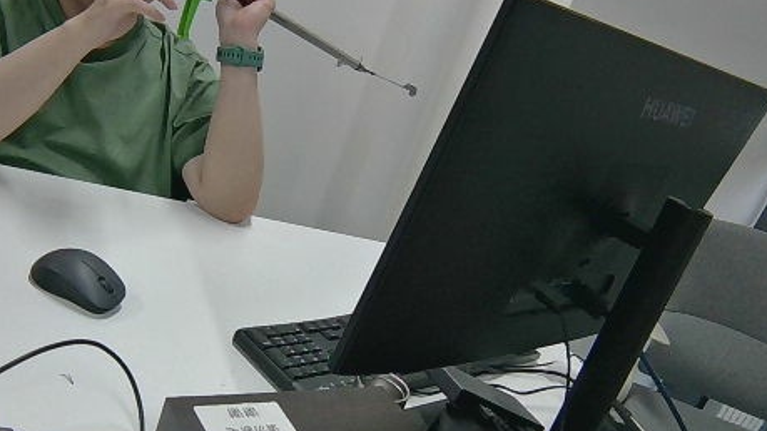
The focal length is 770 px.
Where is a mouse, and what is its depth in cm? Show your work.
Location: (74, 274)
Endpoints: (39, 257), (122, 297)
Apparent span = √((122 - 39)² + (297 - 257)²) = 92 px
Real span ≈ 9.8 cm
Distance from the camera = focal length · real span / apparent span = 770 · 9.8 / 92 = 82.0 cm
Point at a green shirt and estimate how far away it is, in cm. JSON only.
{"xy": [126, 119], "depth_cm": 117.0}
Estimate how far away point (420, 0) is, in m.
2.339
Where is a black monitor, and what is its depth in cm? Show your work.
Location: (587, 129)
Endpoints: (490, 356), (643, 40)
Apparent span = √((643 - 490)² + (356 - 40)²) = 351 px
Real span ≈ 30.7 cm
Distance from the camera = focal length · real span / apparent span = 770 · 30.7 / 351 = 67.3 cm
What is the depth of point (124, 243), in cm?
99.1
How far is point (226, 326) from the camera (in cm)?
89.4
